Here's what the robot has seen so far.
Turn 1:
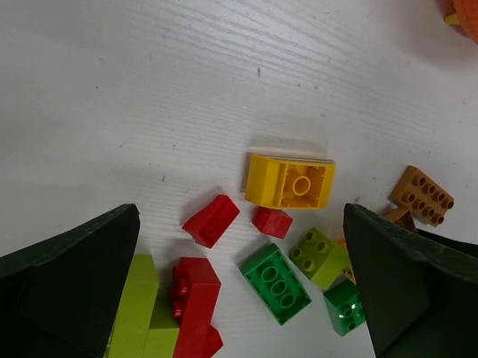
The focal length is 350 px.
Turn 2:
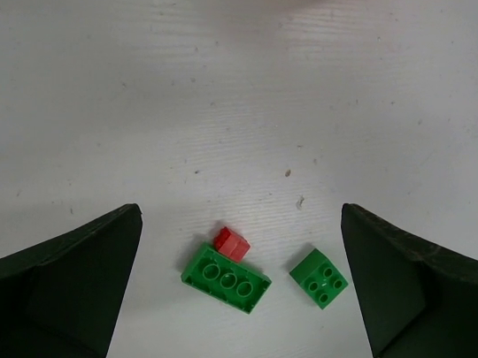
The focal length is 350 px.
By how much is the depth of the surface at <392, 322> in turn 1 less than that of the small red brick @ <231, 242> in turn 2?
15cm
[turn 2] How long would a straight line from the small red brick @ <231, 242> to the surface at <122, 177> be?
about 9cm
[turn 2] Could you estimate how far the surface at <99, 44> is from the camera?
about 21cm
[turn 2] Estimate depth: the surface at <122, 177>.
about 23cm
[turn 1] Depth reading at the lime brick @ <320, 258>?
about 25cm
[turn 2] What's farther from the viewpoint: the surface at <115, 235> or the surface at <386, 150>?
the surface at <386, 150>
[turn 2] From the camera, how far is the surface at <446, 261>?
about 8cm
